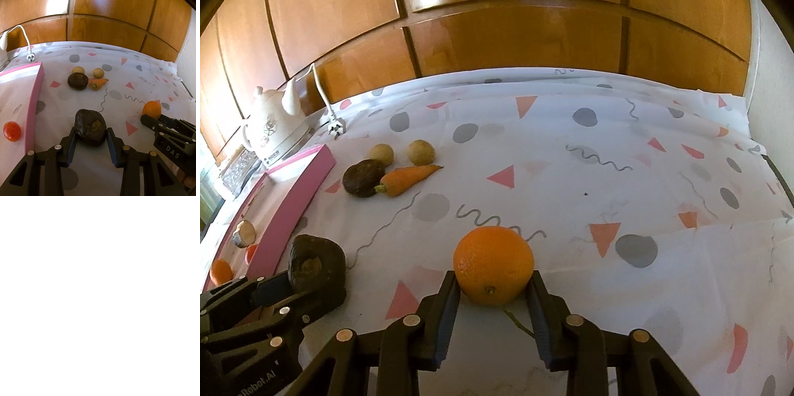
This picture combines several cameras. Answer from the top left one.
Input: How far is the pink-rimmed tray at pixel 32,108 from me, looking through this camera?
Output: 107 mm
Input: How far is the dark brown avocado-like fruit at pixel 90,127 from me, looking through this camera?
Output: 102 mm
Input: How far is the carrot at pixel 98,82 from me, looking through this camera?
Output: 188 mm
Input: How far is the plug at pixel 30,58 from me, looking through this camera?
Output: 234 mm
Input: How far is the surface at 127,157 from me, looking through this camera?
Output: 62 mm
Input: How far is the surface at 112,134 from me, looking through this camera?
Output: 96 mm
